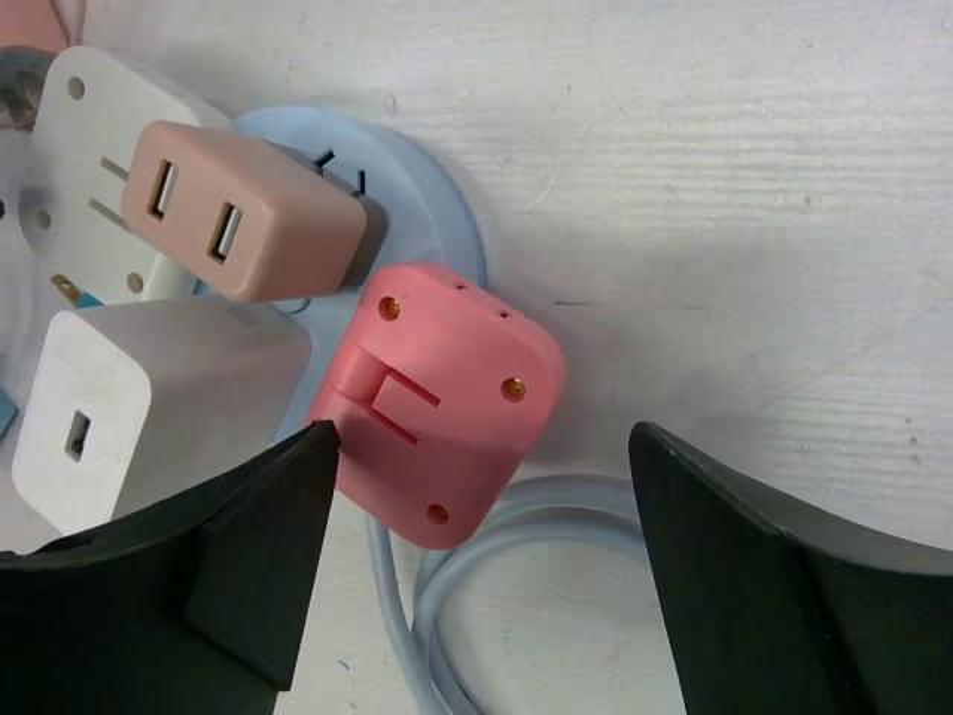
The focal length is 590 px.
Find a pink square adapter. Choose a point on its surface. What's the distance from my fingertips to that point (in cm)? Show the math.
Where the fingertips would meet: pixel (482, 437), depth ≈ 14.9 cm
Pink square adapter: pixel (441, 388), depth ≈ 14.0 cm
Forward = object depth - fingertip depth = 14.0 - 14.9 = -0.9 cm
Right of the fingertips ≈ -1.0 cm
Down from the fingertips ≈ -1.3 cm
Straight-line distance = sqrt(forward^2 + right^2 + down^2) = sqrt((-0.9)^2 + (-1.0)^2 + (-1.3)^2) = 1.9 cm
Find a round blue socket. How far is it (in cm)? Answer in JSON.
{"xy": [432, 227], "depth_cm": 15.2}
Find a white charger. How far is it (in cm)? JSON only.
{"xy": [157, 395], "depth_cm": 12.0}
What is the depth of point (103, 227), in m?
0.165
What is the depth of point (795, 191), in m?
0.148
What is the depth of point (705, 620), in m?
0.099
